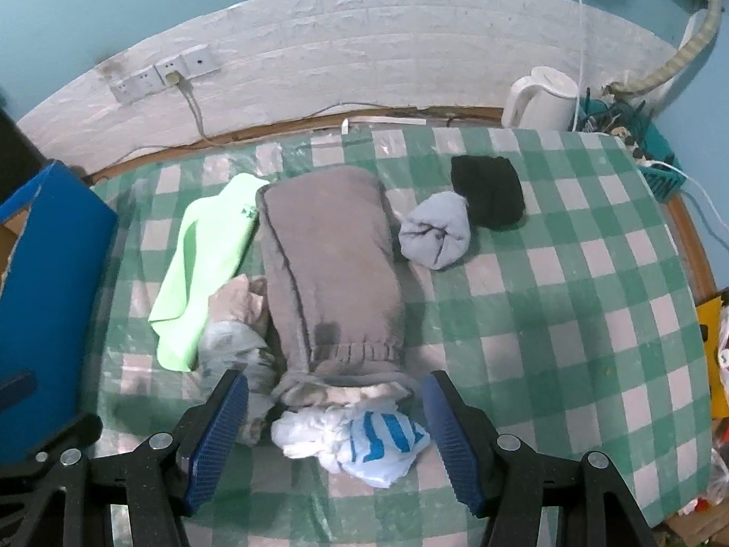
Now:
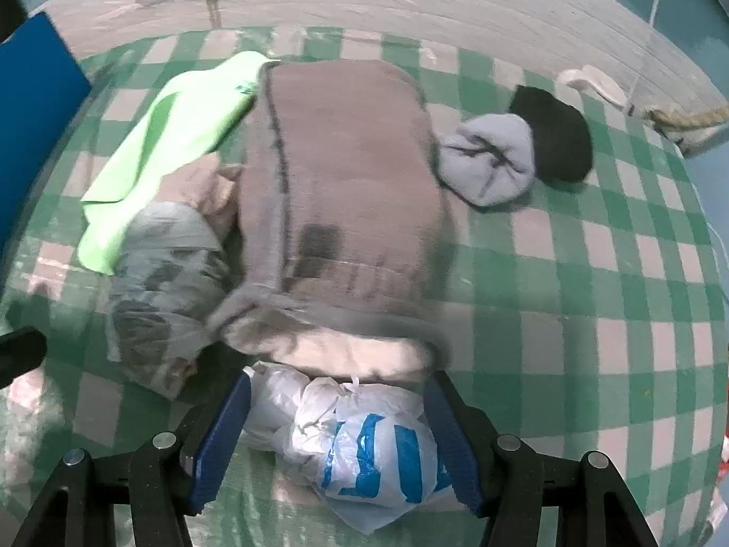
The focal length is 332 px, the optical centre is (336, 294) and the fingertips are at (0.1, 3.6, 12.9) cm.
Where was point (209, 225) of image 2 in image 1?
[254, 331]
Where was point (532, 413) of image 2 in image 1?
[503, 409]
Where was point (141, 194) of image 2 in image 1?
[195, 310]
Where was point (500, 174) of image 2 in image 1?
[445, 244]
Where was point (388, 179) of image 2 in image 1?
[362, 278]
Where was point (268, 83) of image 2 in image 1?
[266, 211]
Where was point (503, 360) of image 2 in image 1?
[473, 376]
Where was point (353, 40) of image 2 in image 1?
[320, 147]
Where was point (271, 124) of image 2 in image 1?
[277, 247]
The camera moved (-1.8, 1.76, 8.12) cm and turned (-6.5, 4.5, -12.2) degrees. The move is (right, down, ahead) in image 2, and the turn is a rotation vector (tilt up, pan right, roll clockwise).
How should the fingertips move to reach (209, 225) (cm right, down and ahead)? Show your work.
Match in image 1: (254, 331)
Lens distortion: too large to triangulate
Estimated depth ≈ 14.5 cm
Right of the camera ≈ -5.9 cm
Down from the camera ≈ -3.2 cm
Offset = (right, down, depth) - fingertips = (-5.9, -3.2, 14.5) - (0.1, 3.6, 12.9) = (-6.0, -6.8, 1.6) cm
Would the fingertips close on that exact spot? no
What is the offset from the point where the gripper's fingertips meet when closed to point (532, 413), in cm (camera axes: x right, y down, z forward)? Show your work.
Match in image 1: (503, 409)
Lens distortion: too large to triangulate
Estimated depth ≈ 14.5 cm
Right of the camera ≈ 10.4 cm
Down from the camera ≈ 6.3 cm
Offset = (right, down, depth) - fingertips = (10.4, 6.3, 14.5) - (0.1, 3.6, 12.9) = (10.3, 2.7, 1.6) cm
Would the fingertips close on that exact spot? no
